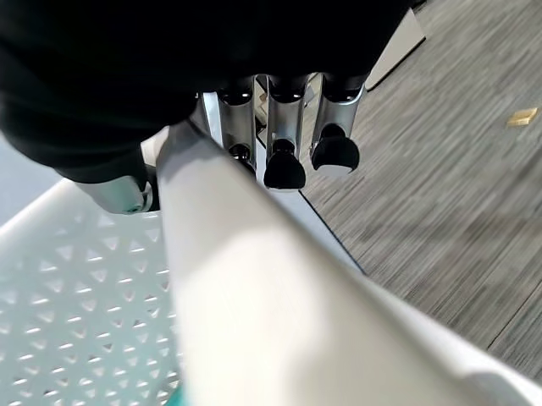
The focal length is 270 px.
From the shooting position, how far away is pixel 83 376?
0.170 meters

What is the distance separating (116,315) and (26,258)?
0.273 ft

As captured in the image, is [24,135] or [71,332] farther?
[71,332]

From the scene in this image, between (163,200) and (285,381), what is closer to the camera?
(285,381)

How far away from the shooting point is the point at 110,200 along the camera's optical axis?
3.20 inches

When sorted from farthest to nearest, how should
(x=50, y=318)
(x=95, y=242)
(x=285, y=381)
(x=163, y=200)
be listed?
(x=50, y=318) → (x=95, y=242) → (x=163, y=200) → (x=285, y=381)

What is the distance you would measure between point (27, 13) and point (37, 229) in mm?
92

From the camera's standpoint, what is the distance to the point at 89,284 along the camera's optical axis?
0.163 metres

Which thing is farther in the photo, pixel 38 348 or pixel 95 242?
pixel 38 348

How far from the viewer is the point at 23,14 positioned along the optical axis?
0.039 metres

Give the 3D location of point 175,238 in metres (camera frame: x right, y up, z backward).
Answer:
(-0.020, -0.006, -0.065)

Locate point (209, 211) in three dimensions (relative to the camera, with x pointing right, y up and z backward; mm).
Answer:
(-11, 1, -62)

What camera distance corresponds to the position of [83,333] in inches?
6.62

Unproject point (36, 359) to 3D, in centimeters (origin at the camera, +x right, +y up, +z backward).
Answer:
(-13.5, -8.9, -16.1)

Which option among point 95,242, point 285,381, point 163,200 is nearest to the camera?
point 285,381

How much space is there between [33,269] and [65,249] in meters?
0.014

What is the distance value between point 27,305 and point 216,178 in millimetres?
162

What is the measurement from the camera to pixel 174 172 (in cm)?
7.4

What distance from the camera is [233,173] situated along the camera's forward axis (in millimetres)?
68

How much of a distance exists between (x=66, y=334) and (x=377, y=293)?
0.190 metres

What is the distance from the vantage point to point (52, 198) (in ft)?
0.348

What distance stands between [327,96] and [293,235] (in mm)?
77

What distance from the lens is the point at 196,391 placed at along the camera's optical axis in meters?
0.057
